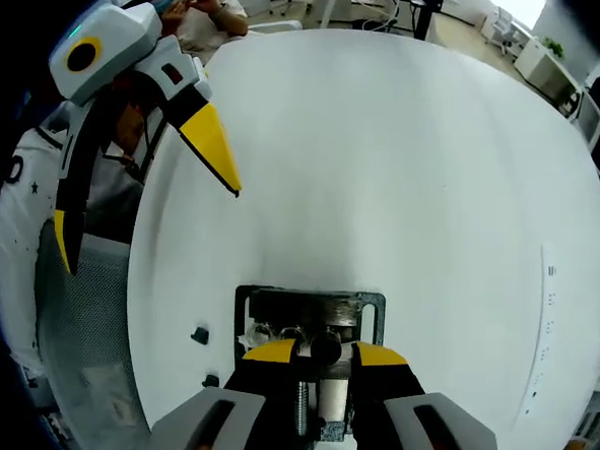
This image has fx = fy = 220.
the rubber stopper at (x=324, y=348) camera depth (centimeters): 11
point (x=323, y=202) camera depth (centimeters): 21
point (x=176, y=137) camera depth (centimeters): 27
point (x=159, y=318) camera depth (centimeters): 20
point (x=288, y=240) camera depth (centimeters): 21
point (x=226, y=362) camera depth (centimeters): 18
